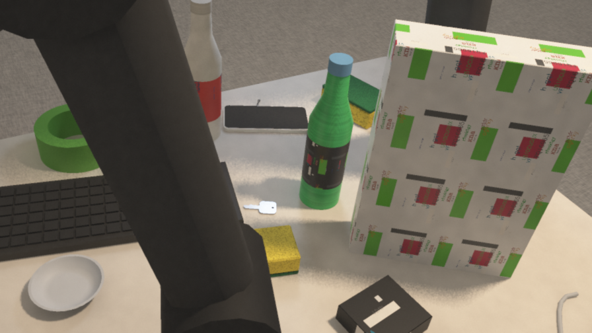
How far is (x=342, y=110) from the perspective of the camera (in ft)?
2.415

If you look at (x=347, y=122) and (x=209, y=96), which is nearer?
(x=347, y=122)

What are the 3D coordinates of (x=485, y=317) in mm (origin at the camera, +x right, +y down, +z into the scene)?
(236, 187, 711)

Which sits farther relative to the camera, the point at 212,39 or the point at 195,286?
the point at 212,39

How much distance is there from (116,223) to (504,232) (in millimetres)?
496

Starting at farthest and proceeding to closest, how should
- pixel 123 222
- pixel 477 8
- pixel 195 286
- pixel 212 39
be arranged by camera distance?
pixel 212 39 > pixel 123 222 > pixel 477 8 > pixel 195 286

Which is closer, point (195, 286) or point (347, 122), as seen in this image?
point (195, 286)

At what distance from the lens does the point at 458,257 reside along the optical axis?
0.752 metres

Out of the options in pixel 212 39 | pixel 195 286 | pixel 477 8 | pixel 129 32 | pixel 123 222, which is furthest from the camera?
pixel 212 39

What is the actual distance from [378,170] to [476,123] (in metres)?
0.124

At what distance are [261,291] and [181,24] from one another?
7.418 ft

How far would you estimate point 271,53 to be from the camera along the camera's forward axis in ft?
7.904

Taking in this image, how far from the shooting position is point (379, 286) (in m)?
0.698

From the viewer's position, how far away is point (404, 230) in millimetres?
734

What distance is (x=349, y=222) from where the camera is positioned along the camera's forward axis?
2.680 ft

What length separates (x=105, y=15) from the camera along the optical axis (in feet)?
0.825

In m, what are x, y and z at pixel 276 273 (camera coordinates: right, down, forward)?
(-0.025, 0.136, 0.726)

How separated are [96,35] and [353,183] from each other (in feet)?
2.115

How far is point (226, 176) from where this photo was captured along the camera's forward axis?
2.784 feet

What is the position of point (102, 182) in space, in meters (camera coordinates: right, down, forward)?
(-0.275, 0.023, 0.812)

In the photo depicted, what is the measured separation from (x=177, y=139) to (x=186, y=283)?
12.3cm

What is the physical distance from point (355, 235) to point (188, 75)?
0.466 m

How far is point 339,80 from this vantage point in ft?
2.332
